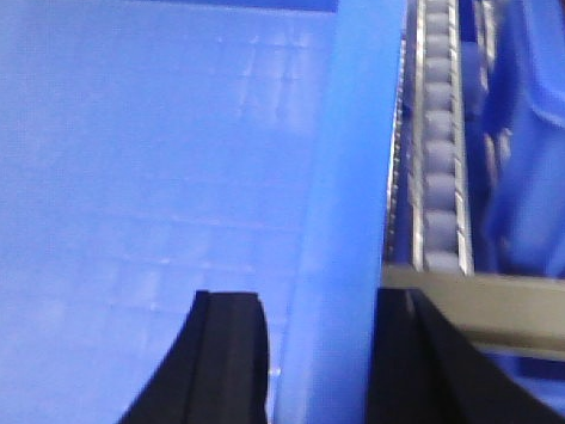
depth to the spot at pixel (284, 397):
9.8 cm
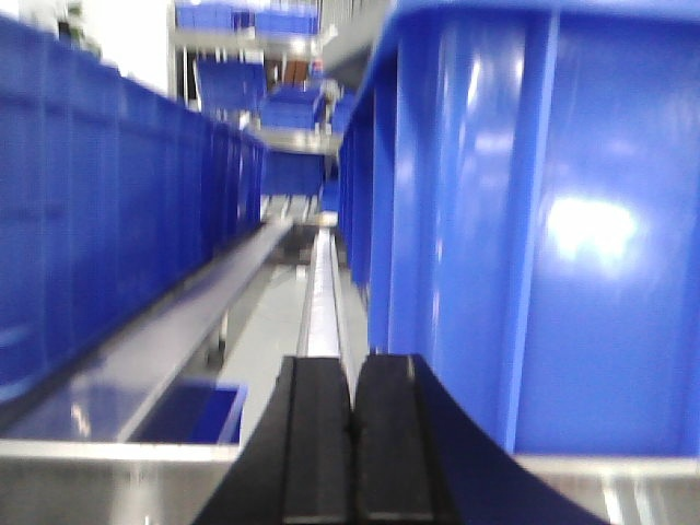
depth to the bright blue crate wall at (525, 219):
17.5 cm
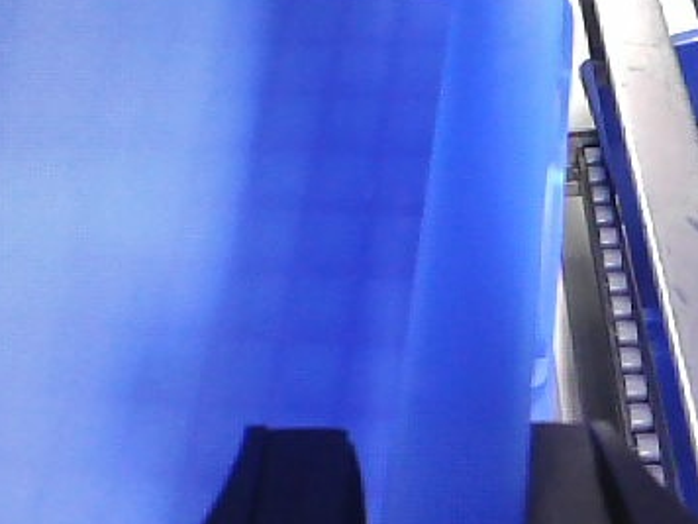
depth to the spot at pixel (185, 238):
29.9 cm
